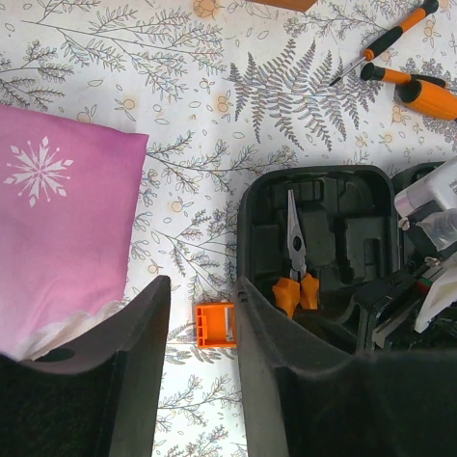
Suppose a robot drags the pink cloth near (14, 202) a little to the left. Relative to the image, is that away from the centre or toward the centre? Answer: Away from the centre
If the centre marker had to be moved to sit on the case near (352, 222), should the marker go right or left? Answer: Right
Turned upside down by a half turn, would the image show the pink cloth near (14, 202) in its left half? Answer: No
